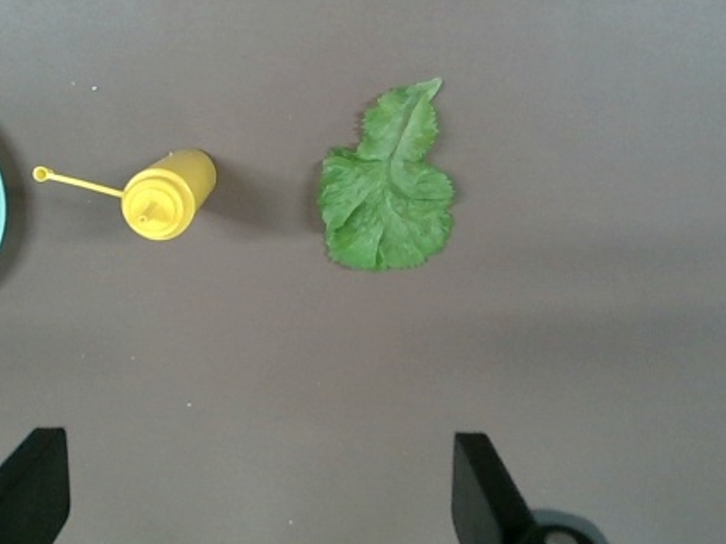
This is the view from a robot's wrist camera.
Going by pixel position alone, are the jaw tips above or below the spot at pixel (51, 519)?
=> Above.
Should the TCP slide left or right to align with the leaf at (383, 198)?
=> Right.
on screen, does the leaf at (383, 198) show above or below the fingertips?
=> Above.
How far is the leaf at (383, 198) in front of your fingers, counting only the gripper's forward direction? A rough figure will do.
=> Roughly 39 cm.
